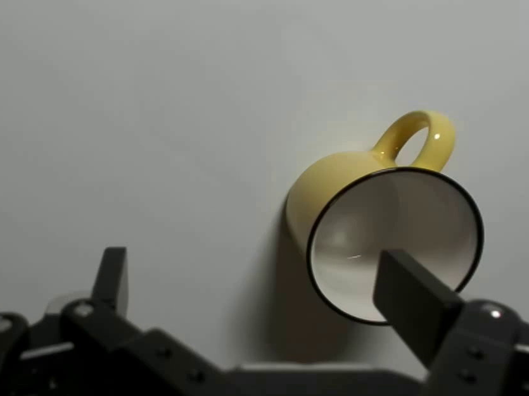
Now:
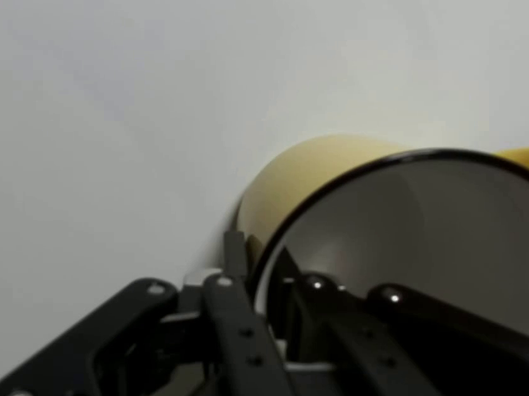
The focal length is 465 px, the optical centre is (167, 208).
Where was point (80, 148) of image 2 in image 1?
[209, 212]
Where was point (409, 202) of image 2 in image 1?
[411, 209]
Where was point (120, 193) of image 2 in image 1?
[236, 233]
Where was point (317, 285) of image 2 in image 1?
on the gripper
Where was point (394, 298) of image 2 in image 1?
on the gripper
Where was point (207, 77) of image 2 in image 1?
[278, 158]
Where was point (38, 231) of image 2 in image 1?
[189, 264]
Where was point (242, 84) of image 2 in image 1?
[299, 158]
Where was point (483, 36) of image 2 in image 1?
[437, 105]
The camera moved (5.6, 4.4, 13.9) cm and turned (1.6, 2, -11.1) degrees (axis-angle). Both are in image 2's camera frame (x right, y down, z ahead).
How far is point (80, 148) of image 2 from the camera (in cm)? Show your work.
Same point in image 1: (209, 212)
Lens distortion: small
With the camera's turn undone = (209, 212) rotated by (-1.6, -2, 11.1) degrees = (190, 231)
Disparity in x = 190 - 80 = 110 px
Pixels from centre = 190 - 167 = 23 px
Depth = (focal length * move right - pixels from centre * move ahead) / disparity = (465 * 5.6 - 23 * 13.9) / 110 = (2604 - 319.7) / 110 = 2284.3 / 110 = 20.8 cm
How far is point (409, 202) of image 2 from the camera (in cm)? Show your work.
Same point in image 1: (411, 209)
Lens distortion: small
With the camera's turn undone = (411, 209) rotated by (-1.6, -2, 11.1) degrees = (385, 266)
Disparity in y = 266 - 202 = 64 px
Pixels from centre = 266 - 208 = 58 px
Depth = (focal length * move down - pixels from centre * move ahead) / disparity = (465 * 4.4 - 58 * 13.9) / 64 = (2046 - 806.2) / 64 = 1239.8 / 64 = 19.4 cm
